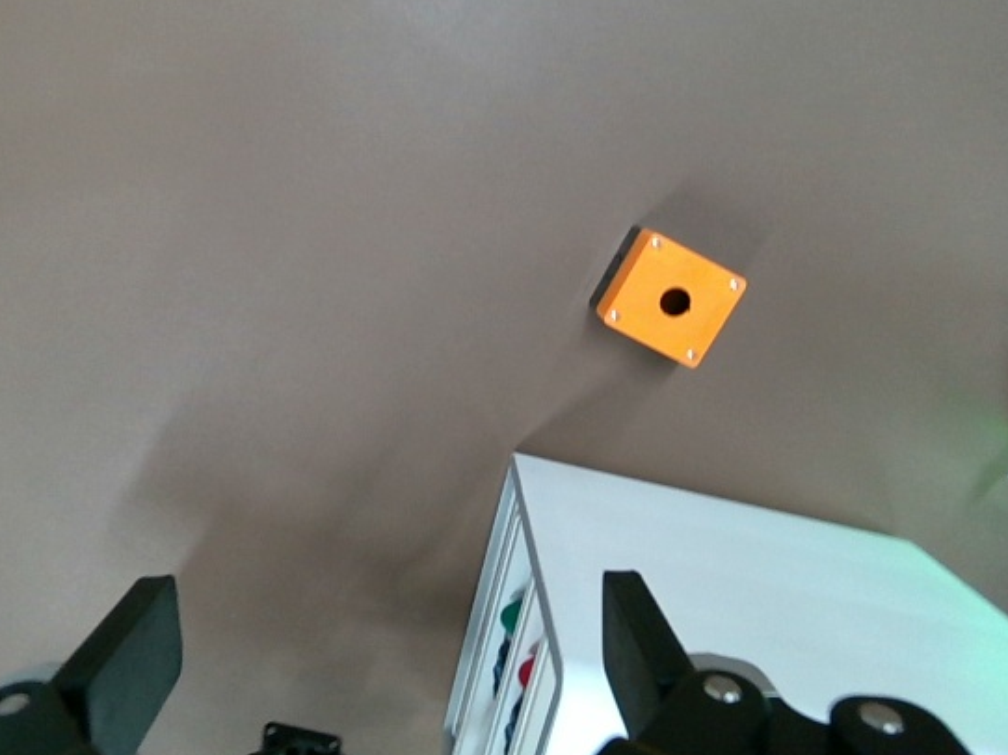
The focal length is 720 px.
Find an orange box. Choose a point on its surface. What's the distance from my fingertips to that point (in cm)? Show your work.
Where the fingertips would meet: at (390, 586), depth: about 16.4 cm
Orange box: at (670, 298), depth: about 51.2 cm
Ahead = object depth - fingertip depth = 51.2 - 16.4 = 34.8 cm
Right of the fingertips: about 17.6 cm
Down from the fingertips: about -7.8 cm
Straight-line distance = sqrt(ahead^2 + right^2 + down^2) = sqrt(34.8^2 + 17.6^2 + (-7.8)^2) = 39.8 cm
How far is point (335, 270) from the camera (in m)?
0.571
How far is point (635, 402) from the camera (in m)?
0.590
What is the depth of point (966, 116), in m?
0.529
